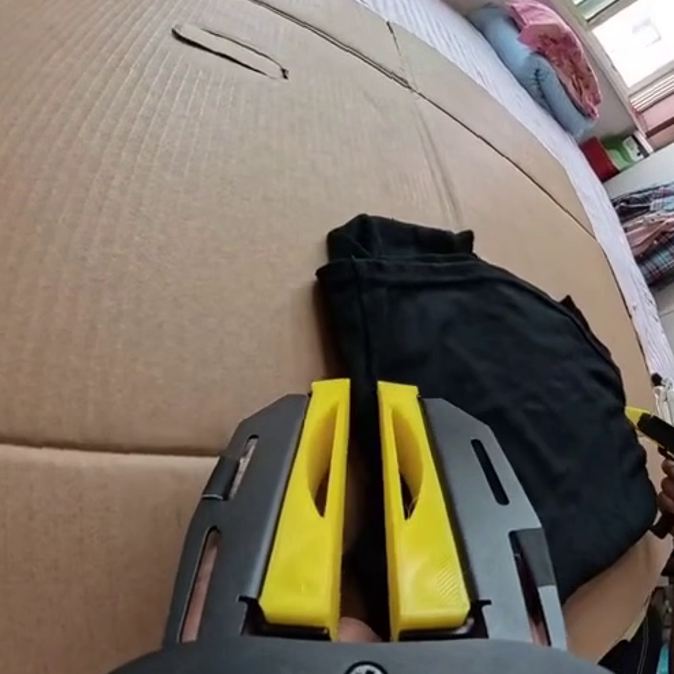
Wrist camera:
Seen from the camera, the spot at <412, 310> lies at a depth of forty centimetres.
Behind the spot at <202, 448>, at a greater camera distance, sits the spot at <329, 265>, by eleven centimetres.
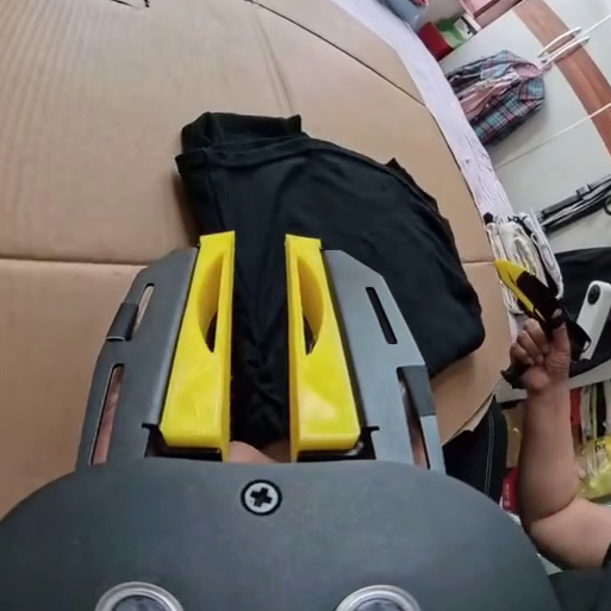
Seen from the camera, the spot at <422, 220> lies at a depth of seventy-seven centimetres.
Behind the spot at <45, 441>, at a greater camera distance, sits the spot at <459, 18>, by two hundred seventy-five centimetres.
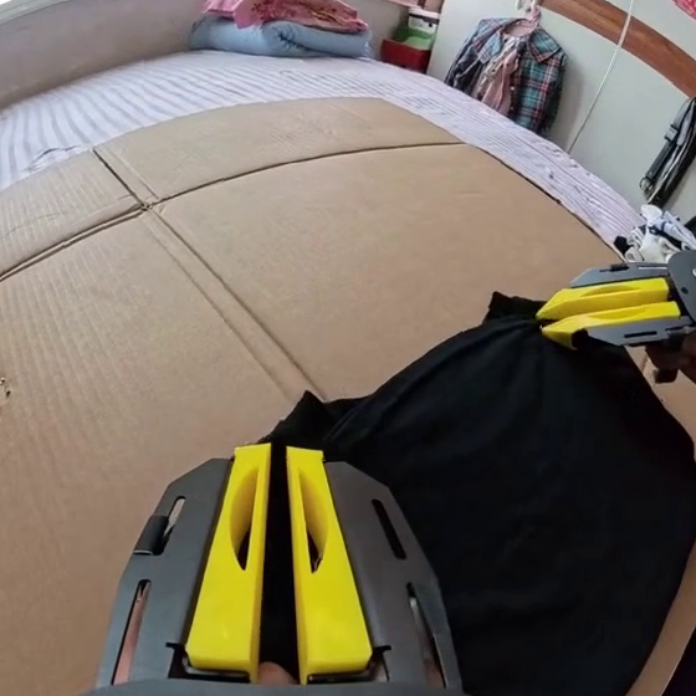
Seen from the camera, the spot at <87, 333> lies at a depth of thirty-five centimetres.
Behind the spot at <494, 674>, at a greater camera distance, sits the spot at <51, 336>, by twelve centimetres.
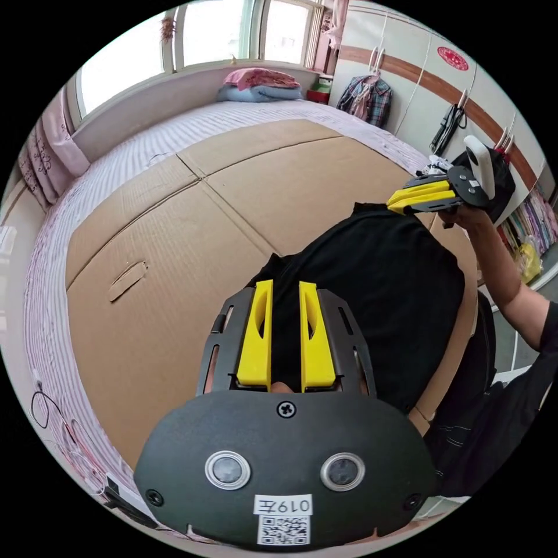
Seen from the camera, the spot at <193, 268> lies at a depth of thirty-seven centimetres.
